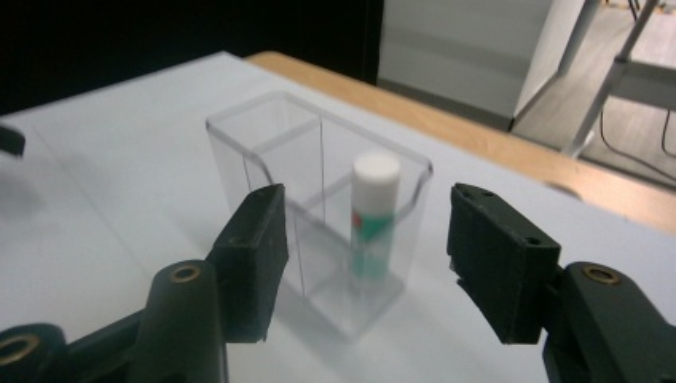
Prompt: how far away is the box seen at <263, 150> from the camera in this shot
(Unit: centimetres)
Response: 20.2 centimetres

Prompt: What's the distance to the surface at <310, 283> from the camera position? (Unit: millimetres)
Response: 211 millimetres

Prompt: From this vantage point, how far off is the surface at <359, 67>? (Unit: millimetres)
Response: 1454 millimetres

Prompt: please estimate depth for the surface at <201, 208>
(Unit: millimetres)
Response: 304 millimetres

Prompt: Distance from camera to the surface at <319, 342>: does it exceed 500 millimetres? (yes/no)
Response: no

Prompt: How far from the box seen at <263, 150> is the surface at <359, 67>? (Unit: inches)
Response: 53.3 inches

